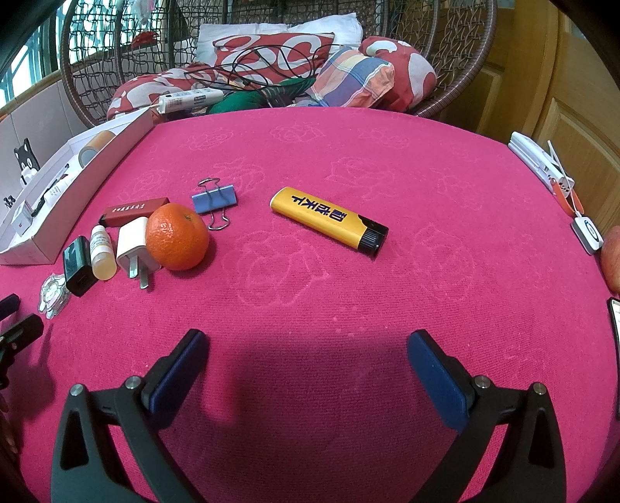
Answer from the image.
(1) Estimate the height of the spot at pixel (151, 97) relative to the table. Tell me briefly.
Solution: It's 4.9 cm up.
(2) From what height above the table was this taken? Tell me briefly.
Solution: The camera is at 11.5 cm.
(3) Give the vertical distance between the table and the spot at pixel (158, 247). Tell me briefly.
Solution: It's 2.9 cm up.
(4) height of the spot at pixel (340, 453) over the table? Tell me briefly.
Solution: Its height is 0.0 cm.
